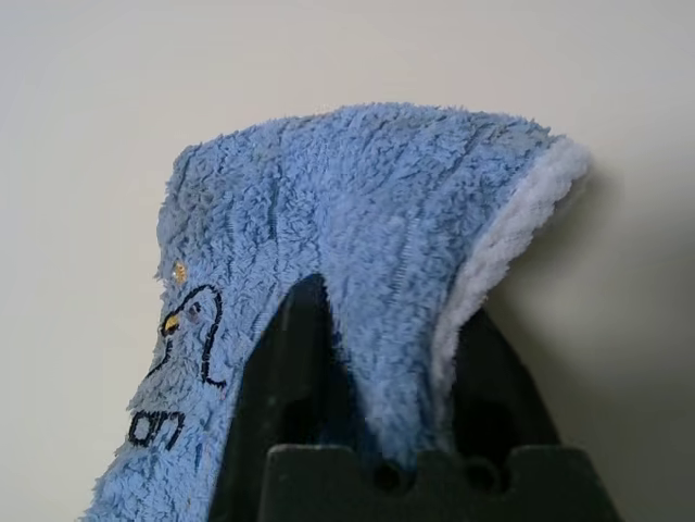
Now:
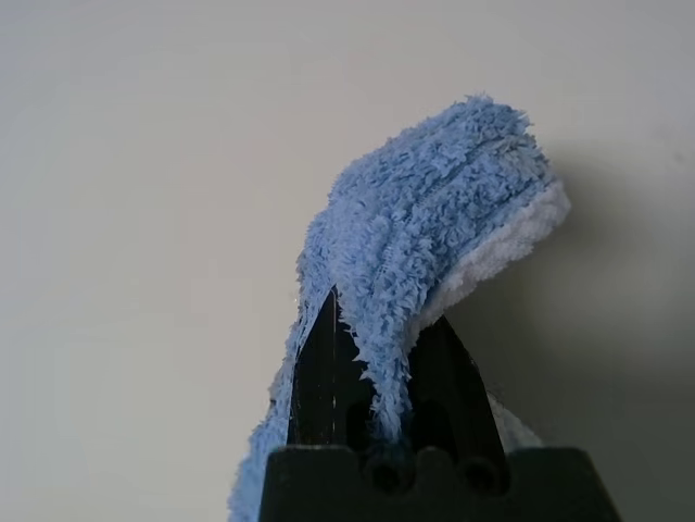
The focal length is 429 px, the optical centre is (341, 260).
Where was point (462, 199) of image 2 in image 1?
moved
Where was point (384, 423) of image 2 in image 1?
moved
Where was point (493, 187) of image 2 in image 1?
moved
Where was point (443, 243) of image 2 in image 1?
moved
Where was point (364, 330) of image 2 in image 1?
moved
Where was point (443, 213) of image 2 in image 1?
moved
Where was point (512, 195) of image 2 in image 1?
moved
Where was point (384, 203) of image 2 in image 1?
moved
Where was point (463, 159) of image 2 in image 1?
moved
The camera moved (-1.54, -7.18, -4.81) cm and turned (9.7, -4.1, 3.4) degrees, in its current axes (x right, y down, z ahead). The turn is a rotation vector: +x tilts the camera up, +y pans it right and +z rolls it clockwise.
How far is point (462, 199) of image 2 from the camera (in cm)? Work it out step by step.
Same point in image 1: it moved, so can't triangulate
Depth ≈ 8.9 cm
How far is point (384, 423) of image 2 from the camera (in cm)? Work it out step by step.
Same point in image 1: it moved, so can't triangulate
Depth ≈ 7.8 cm
